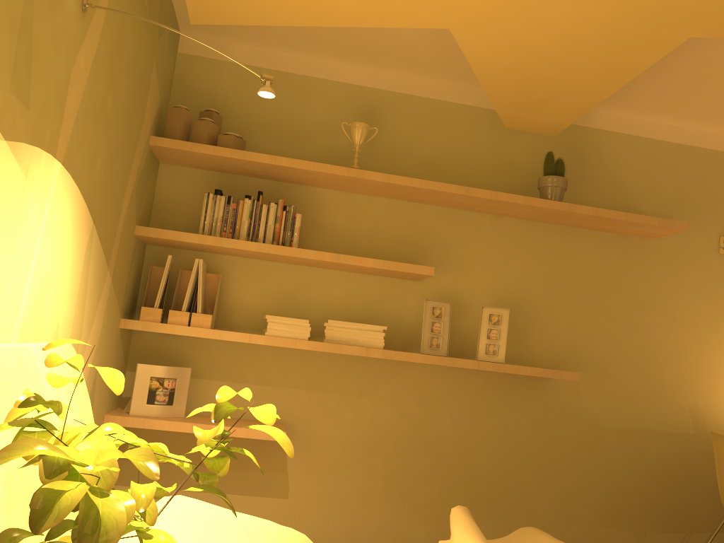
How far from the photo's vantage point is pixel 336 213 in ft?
10.3

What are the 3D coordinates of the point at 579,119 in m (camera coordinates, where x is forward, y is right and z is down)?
(3.41, 1.18, -0.82)

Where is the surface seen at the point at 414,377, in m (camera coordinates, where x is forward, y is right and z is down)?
(3.12, 0.26, 0.53)

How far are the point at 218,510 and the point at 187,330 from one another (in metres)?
1.30

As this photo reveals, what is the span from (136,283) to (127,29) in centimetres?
117

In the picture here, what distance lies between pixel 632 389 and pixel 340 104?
6.99 feet

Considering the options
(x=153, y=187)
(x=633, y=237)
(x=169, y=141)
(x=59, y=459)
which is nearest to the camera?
(x=59, y=459)

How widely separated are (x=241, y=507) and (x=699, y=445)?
2.40 m

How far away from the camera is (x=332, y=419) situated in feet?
9.95

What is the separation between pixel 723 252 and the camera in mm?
3464

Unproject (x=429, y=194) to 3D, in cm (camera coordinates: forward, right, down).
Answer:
(302, 32, -37)

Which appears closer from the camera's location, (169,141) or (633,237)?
(169,141)

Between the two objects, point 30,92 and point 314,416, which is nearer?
point 30,92

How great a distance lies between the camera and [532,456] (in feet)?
10.4

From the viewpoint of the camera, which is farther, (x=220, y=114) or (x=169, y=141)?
(x=220, y=114)

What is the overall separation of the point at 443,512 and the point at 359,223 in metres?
1.48

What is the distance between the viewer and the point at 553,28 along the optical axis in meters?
2.19

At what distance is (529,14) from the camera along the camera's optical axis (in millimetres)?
2124

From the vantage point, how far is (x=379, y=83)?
128 inches

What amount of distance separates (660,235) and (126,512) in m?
3.21

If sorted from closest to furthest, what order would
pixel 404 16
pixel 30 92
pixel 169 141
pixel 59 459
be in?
pixel 59 459, pixel 30 92, pixel 404 16, pixel 169 141

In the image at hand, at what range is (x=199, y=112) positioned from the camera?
307 cm

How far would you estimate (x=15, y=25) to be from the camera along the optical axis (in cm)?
129
